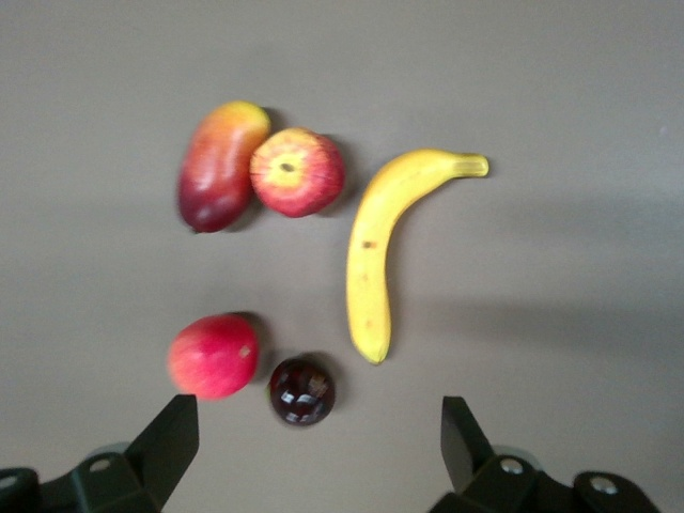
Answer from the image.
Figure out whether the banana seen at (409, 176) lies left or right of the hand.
Right
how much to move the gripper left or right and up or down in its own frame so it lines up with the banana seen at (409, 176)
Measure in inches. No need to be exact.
2 in to the right, then 4 in up
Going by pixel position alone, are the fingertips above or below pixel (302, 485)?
Above
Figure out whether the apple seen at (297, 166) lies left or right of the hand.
Left
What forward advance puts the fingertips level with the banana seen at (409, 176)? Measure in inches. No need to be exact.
About 6 in
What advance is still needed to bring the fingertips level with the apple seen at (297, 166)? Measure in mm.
About 156 mm
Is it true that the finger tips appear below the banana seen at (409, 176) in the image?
Yes
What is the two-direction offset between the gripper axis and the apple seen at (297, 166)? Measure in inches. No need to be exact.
1 in to the left, then 5 in up
